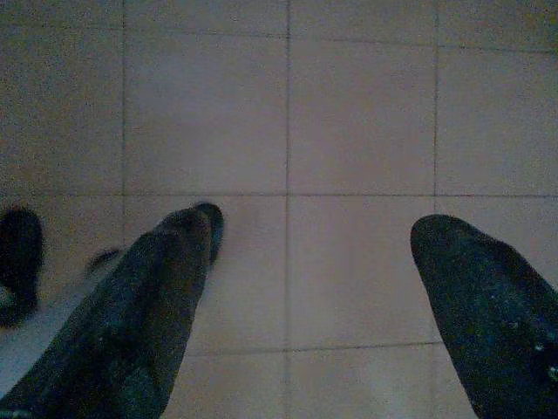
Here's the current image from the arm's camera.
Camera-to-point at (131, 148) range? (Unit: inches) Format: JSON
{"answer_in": 24}
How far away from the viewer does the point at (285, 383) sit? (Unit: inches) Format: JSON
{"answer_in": 25}
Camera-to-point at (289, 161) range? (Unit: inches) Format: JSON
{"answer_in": 25}
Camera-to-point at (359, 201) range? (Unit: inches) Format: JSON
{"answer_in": 26}
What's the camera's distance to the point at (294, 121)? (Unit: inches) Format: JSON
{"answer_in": 25}
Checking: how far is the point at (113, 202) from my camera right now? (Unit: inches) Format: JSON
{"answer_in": 24}
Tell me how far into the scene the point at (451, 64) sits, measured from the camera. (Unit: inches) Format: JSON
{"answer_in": 26}
